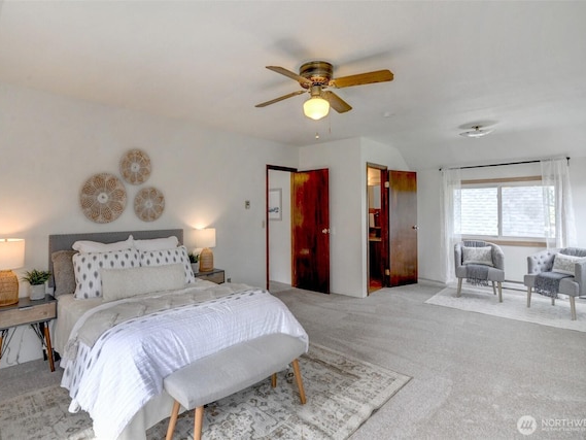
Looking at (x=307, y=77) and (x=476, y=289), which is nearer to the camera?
(x=307, y=77)

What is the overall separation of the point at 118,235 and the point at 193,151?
1456 mm

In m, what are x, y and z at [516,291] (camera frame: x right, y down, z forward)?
(3.78, 1.20, 5.68)

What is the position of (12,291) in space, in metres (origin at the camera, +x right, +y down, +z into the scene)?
(-2.44, 0.62, 2.76)

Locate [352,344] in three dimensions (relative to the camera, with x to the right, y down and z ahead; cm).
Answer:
(62, 131, 346)

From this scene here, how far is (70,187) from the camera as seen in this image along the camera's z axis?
3.31m

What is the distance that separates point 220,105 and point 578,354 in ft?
14.3

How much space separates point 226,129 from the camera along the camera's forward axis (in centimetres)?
462

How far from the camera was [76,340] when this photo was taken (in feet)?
7.54

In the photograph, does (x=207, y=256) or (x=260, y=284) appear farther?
(x=260, y=284)

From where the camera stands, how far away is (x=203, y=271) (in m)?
4.15

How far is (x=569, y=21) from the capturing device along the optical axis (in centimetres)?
211

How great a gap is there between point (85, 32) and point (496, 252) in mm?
5830

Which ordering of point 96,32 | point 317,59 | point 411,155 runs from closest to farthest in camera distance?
point 96,32
point 317,59
point 411,155

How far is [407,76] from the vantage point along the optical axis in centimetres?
292

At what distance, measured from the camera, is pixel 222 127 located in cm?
451

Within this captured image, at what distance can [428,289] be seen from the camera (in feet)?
19.4

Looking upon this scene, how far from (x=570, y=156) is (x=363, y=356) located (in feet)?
15.6

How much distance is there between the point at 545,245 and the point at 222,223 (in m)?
5.24

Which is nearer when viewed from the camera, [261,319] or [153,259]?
[261,319]

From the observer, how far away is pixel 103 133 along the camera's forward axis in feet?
11.6

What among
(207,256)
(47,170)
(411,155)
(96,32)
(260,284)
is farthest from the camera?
(411,155)

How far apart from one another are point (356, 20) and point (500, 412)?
9.12 ft
